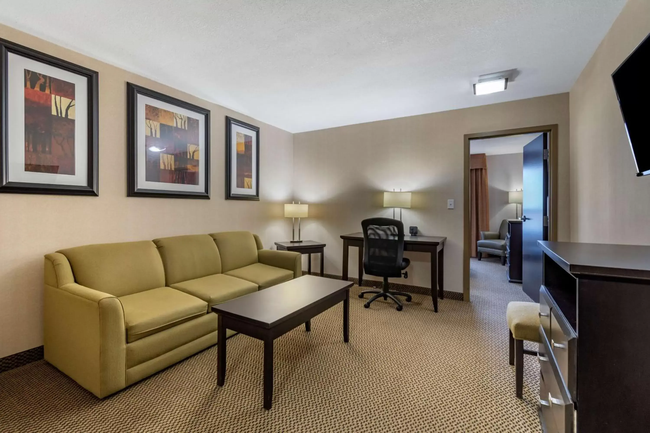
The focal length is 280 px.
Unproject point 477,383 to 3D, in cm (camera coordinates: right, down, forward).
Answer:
(100, 109, 183)

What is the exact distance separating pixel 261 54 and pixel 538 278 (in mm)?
3890

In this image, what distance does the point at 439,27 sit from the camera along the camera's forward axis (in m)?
1.96

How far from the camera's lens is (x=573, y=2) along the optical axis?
1.72m

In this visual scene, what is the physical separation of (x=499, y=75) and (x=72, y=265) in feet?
12.8

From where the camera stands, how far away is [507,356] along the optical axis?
2166 millimetres

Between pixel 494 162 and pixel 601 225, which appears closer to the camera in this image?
pixel 601 225

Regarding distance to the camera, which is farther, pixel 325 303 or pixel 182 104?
pixel 182 104

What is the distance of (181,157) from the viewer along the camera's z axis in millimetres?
3033

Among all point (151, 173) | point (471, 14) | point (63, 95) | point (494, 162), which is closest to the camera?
point (471, 14)

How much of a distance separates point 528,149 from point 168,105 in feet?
14.9

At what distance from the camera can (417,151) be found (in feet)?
12.5

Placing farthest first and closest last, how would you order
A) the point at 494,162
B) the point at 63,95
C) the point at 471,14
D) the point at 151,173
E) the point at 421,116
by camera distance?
the point at 494,162 → the point at 421,116 → the point at 151,173 → the point at 63,95 → the point at 471,14

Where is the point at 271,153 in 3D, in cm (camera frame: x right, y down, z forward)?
(-82, -97, 436)

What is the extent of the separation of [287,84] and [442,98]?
176 cm

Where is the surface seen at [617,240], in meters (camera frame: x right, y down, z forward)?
(1.93, 0.16, 1.86)

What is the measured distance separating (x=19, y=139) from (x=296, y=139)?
335 cm

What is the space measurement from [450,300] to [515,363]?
1866mm

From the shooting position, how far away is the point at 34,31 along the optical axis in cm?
202

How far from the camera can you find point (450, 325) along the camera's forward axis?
2.78m

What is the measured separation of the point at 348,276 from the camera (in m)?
4.24

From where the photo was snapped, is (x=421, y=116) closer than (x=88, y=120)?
No

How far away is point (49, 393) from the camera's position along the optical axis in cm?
173
